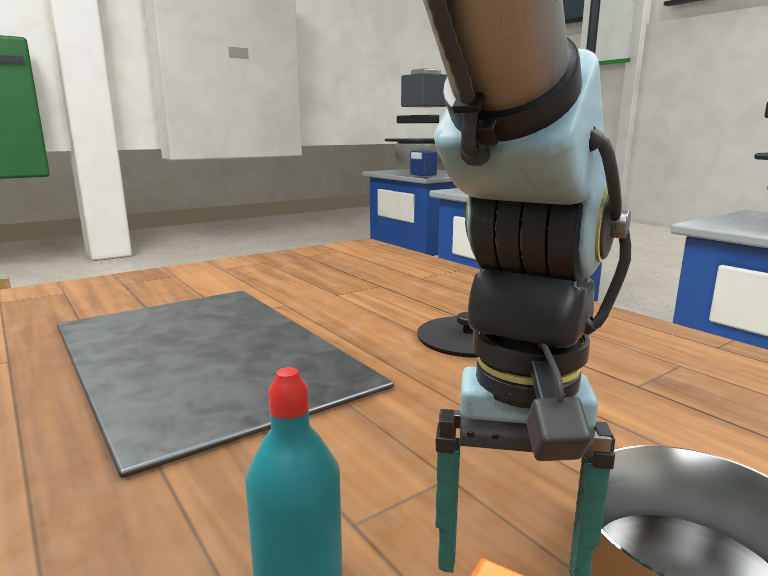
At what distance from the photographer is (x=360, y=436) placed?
0.65 meters

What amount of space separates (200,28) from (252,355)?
512.5 centimetres

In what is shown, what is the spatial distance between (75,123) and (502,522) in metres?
5.36

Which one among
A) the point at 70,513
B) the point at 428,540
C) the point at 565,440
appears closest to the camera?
the point at 565,440

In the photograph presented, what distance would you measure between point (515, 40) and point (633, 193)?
767.6 cm

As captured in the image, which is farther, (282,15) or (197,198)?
(197,198)

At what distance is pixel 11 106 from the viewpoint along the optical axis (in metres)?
4.39

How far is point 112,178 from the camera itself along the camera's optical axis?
502.8 centimetres

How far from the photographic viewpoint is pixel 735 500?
47.9 centimetres

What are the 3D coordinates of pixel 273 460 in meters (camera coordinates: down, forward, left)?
(0.114, 0.360, 0.073)

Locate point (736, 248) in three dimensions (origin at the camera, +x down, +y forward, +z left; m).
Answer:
(-0.179, 2.472, -1.598)

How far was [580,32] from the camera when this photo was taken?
7370 millimetres

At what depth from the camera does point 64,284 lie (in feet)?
4.21

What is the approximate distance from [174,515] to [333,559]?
211 millimetres

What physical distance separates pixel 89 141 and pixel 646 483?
17.759ft

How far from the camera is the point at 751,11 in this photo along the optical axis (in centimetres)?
571.6

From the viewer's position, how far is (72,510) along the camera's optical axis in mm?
525

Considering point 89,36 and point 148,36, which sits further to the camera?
point 148,36

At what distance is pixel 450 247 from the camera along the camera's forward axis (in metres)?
4.04

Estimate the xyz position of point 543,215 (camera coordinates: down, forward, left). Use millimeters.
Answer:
(-37, 282, -82)

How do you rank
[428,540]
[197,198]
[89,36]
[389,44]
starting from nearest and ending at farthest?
1. [428,540]
2. [89,36]
3. [389,44]
4. [197,198]

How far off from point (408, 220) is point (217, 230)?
8.599 feet
